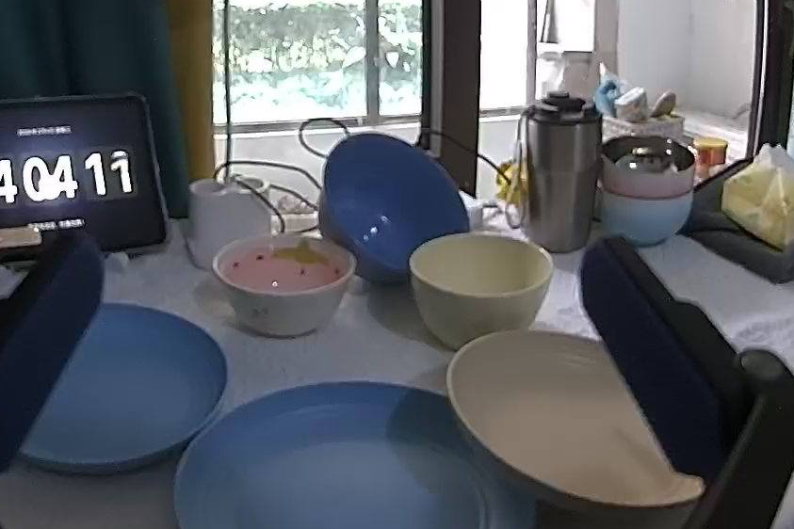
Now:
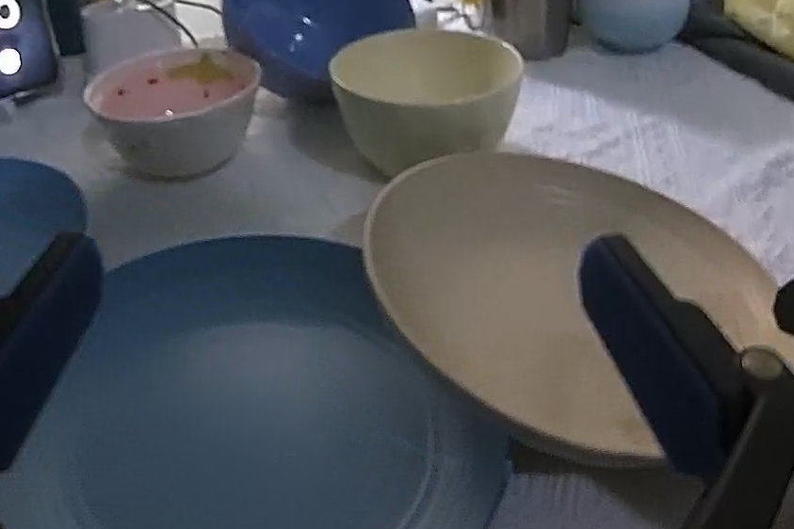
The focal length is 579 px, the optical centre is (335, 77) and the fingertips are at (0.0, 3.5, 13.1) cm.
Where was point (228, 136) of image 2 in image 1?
[326, 308]
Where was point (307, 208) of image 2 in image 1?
[387, 364]
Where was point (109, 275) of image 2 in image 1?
[253, 403]
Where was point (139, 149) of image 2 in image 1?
[260, 313]
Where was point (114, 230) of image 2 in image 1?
[239, 372]
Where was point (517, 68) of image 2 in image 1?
[549, 269]
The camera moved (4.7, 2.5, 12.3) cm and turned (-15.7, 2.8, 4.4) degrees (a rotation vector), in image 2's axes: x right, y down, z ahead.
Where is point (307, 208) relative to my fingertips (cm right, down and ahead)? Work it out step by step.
In image 1: (387, 364)
Lens distortion: too large to triangulate
Estimated depth ≈ 33.1 cm
Right of the camera ≈ -1.6 cm
Down from the camera ≈ 7.7 cm
Offset = (right, down, depth) - fingertips = (-1.6, 7.7, 33.1) - (0.0, 3.5, 13.1) = (-1.6, 4.2, 20.0) cm
Would closing now pinch that exact spot? no
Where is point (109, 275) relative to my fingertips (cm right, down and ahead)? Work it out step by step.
In image 1: (253, 403)
Lens distortion: too large to triangulate
Estimated depth ≈ 24.4 cm
Right of the camera ≈ -10.5 cm
Down from the camera ≈ 9.3 cm
Offset = (right, down, depth) - fingertips = (-10.5, 9.3, 24.4) - (0.0, 3.5, 13.1) = (-10.5, 5.8, 11.3) cm
Would closing now pinch that exact spot? no
